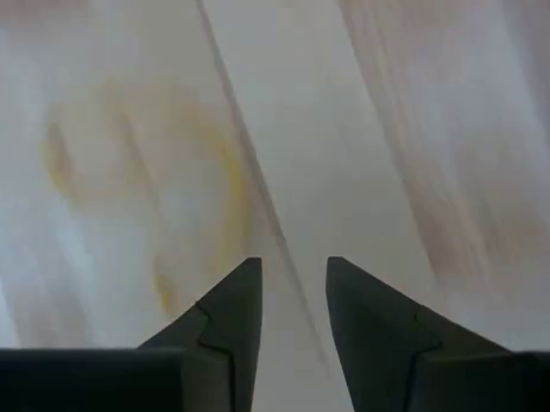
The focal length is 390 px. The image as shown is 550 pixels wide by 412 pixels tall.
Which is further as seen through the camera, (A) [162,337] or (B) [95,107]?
(B) [95,107]

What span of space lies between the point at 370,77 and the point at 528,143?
0.05 m

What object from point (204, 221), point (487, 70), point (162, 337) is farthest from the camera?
point (204, 221)

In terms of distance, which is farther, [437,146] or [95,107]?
[95,107]

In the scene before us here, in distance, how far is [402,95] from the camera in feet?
0.42

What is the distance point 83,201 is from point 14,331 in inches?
2.89

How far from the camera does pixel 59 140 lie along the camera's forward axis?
161 millimetres

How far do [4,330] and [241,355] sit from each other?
0.538 ft

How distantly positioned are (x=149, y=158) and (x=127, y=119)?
0.02 m

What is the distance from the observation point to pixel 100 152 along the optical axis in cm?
15.6

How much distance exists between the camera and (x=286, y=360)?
14.1 centimetres

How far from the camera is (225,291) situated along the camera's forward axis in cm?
8.0

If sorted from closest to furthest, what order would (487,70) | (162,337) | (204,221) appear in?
(162,337), (487,70), (204,221)

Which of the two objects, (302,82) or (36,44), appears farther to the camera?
(36,44)

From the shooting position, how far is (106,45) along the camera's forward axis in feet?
0.50

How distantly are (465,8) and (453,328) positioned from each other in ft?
0.34

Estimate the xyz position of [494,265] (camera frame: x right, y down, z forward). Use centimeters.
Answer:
(6.9, 1.9, 12.4)

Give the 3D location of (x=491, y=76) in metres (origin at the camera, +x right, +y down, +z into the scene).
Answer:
(0.067, -0.040, 0.122)

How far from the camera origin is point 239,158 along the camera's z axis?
14.2 cm

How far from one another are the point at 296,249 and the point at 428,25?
0.281ft

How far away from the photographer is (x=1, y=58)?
6.55 inches

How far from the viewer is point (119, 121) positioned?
6.04 inches

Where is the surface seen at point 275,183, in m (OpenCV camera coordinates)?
(0.000, -0.008, 0.139)
